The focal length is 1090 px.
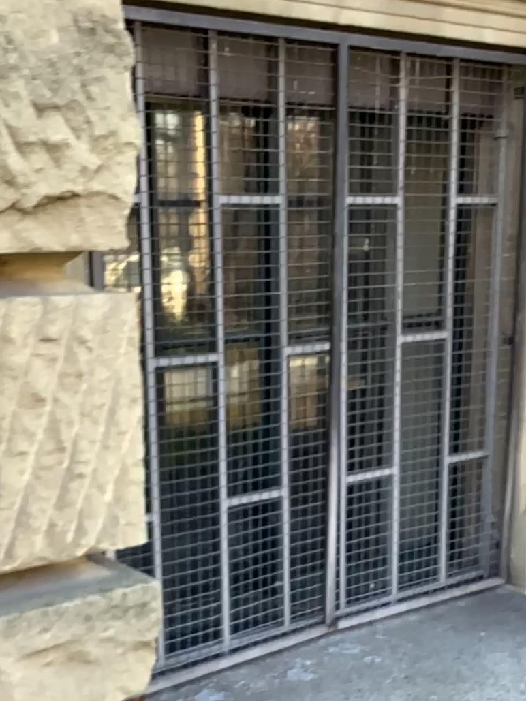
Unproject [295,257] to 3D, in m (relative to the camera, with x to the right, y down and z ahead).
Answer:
(0.08, -0.23, 2.77)

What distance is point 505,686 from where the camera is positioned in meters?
2.59

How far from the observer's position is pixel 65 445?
5.88ft

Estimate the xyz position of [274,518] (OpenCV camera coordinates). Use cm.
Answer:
(3, 43, 281)

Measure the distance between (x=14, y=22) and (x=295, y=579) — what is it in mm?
1702

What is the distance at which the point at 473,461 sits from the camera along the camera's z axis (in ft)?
10.4

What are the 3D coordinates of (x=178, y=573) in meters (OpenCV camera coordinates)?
(-0.20, 0.53, 2.58)

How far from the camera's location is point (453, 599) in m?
3.17

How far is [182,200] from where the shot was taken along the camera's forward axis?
250cm

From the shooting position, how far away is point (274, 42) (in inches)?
104

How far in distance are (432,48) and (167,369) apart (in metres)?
1.10

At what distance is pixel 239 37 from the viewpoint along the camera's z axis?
8.45 ft

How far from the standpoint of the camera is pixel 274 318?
274cm

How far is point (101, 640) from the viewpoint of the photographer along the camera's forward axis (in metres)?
1.81
